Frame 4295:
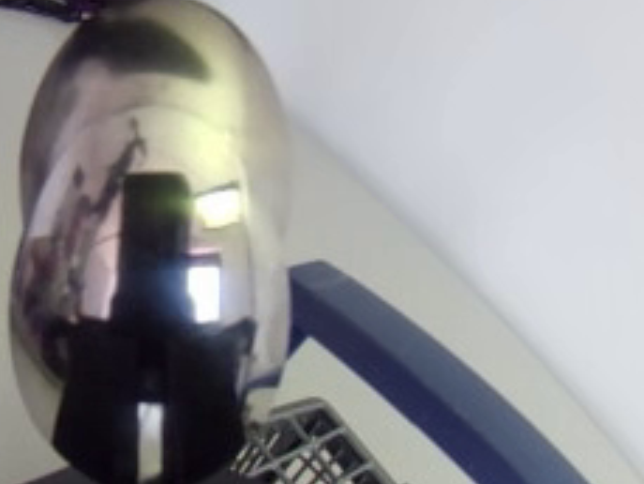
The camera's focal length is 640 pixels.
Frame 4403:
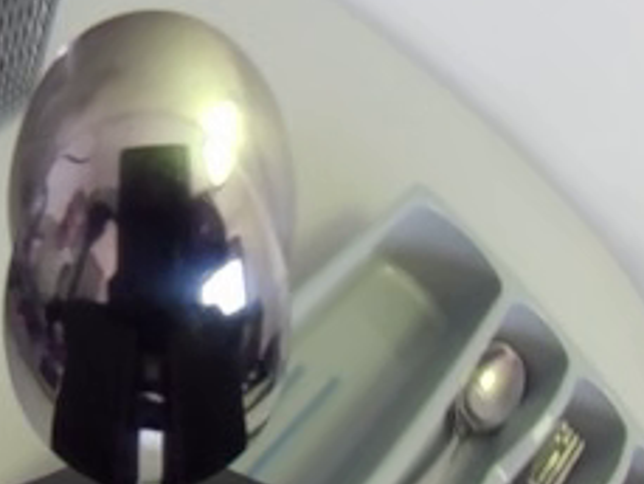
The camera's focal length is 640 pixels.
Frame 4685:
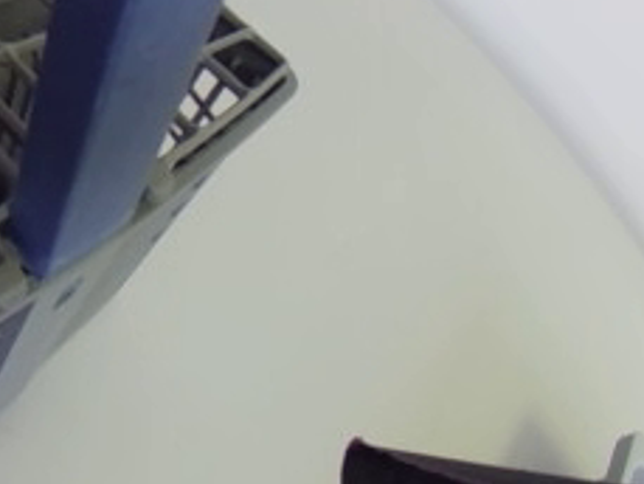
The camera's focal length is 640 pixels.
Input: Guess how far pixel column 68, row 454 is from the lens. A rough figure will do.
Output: 189 mm
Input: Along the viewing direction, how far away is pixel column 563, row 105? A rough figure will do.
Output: 540 mm
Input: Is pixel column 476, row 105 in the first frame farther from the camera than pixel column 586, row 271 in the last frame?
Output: yes
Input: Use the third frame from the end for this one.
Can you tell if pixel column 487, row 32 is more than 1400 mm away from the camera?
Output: no
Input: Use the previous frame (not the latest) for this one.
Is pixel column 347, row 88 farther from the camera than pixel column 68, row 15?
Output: yes
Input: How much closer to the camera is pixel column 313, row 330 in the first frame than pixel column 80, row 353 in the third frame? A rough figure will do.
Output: 74 mm
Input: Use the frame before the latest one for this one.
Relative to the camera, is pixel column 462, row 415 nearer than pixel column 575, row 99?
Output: yes
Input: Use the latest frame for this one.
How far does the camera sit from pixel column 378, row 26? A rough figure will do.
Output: 442 mm
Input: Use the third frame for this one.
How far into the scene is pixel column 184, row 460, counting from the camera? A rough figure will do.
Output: 212 mm
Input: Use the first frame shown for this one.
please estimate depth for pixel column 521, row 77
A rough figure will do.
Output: 613 mm
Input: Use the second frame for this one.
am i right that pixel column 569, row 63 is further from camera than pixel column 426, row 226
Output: yes
